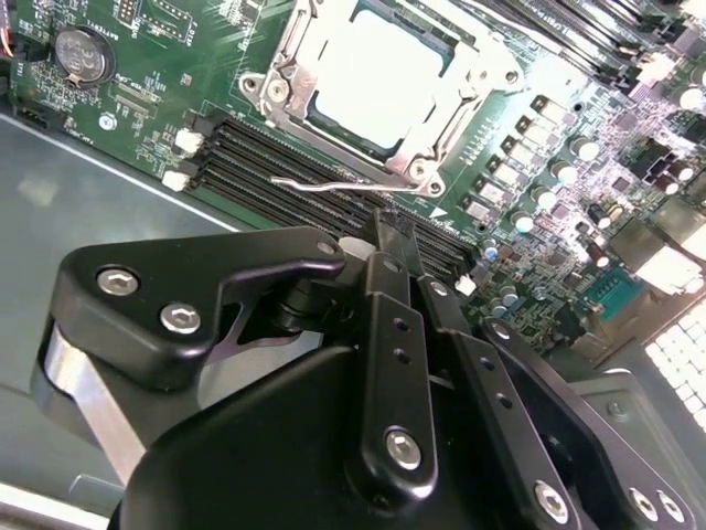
Find the distance between the cpu cover at (293, 65) and the camera. I need it in m. Round it. Format: JSON
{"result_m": 0.18}
What is the distance between the camera and the locking lever at (331, 187)? I need it in m. Round it. Format: JSON
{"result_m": 0.21}
Pixel (224, 309) is how far from the camera? I need it in m. Round it. Format: JSON
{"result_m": 0.10}
Can you estimate how far the locking lever at (331, 187) is from the cpu cover at (293, 65)? I need it in m. Round it. Format: JSON
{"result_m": 0.05}
Is it the case that pixel (439, 500) lies farther from the camera than pixel (417, 309)? Format: JSON
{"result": false}
Depth estimate for pixel (198, 211), please. I need it in m. Round it. Format: JSON
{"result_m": 0.21}
At what distance from the camera does pixel (635, 505) appear? I need it in m. Round it. Format: JSON
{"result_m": 0.08}
